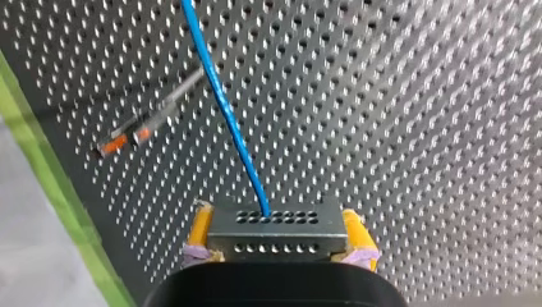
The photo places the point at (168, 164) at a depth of 423 millimetres.
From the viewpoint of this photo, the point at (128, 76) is 378 millimetres away.
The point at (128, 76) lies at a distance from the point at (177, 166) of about 106 millimetres.
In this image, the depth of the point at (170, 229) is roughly 469 millimetres.
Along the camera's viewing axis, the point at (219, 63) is 364 millimetres out.
